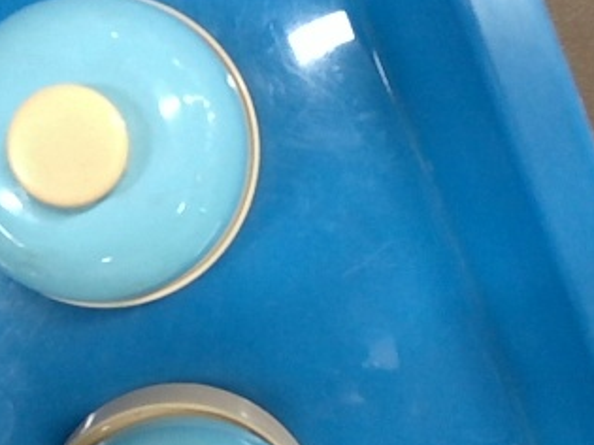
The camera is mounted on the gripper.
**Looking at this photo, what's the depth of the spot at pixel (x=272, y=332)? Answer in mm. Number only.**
162

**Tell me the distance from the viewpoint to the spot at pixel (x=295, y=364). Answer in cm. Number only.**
16.2

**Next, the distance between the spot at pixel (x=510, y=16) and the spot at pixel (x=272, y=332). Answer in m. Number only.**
0.080

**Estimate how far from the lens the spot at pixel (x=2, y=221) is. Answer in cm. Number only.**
12.0

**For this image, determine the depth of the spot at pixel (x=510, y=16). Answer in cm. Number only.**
13.0

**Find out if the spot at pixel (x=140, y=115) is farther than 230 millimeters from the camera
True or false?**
False

